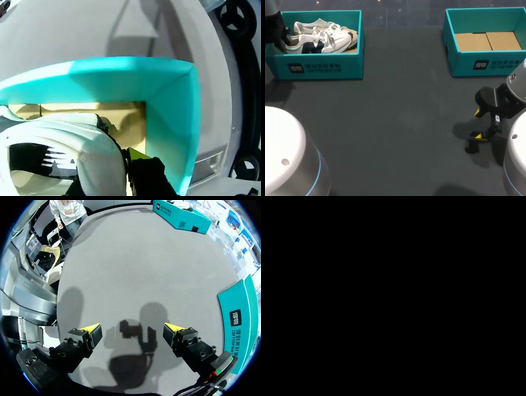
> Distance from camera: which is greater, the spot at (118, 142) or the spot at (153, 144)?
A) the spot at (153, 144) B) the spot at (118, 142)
B)
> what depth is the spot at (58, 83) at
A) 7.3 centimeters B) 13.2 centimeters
A)
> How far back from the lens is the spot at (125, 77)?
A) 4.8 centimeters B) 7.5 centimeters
B)
